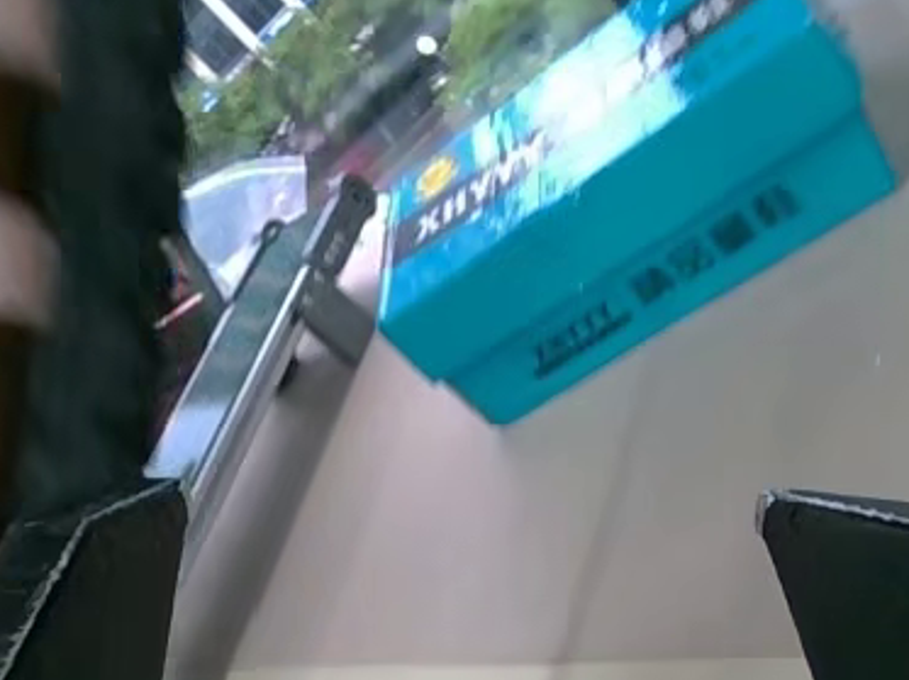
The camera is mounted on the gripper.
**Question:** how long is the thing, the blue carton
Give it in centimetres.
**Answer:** Judging from the image, the blue carton is about 22.0 centimeters long.

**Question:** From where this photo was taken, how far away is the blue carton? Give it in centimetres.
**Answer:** The depth of the blue carton is 38.9 centimeters.

